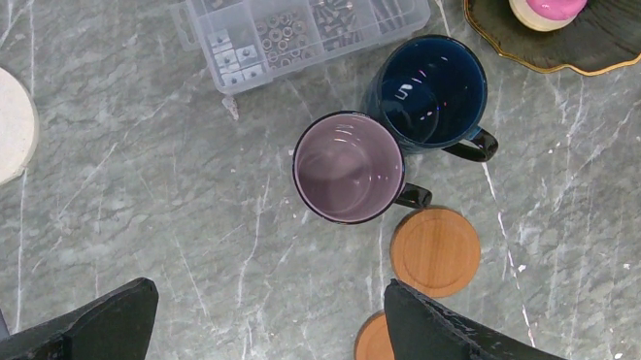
Which edge of the photo, right or left, is the brown coaster at (435, 242) nearer to? right
If x were measured rightward from the left edge, which of the brown coaster at (435, 242) and the image centre would have the higher x, the centre or the object? the object
If you push the mauve mug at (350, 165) sideways from its right side, as seen from the camera, does it move away from the gripper or toward the gripper? toward the gripper
